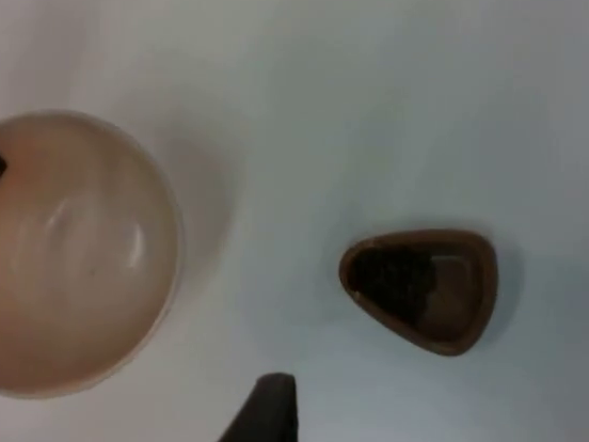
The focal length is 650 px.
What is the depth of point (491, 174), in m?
0.416
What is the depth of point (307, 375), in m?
0.413
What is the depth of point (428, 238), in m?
0.398
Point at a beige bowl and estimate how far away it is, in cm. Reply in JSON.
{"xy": [82, 229], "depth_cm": 41.2}
